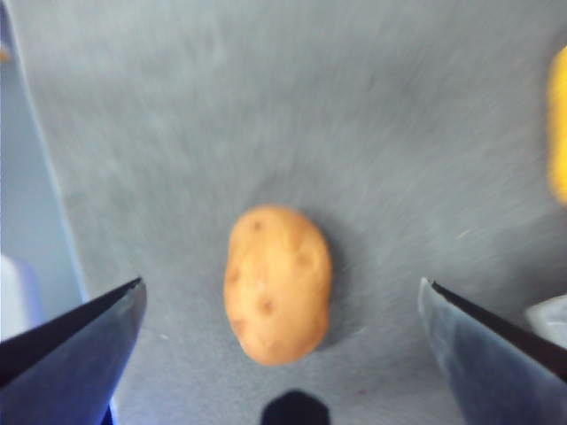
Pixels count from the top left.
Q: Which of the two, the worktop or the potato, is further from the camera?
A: worktop
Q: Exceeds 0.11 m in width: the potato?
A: no
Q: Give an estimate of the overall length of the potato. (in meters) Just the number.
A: 0.09
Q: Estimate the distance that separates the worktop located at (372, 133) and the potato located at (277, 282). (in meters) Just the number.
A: 0.14
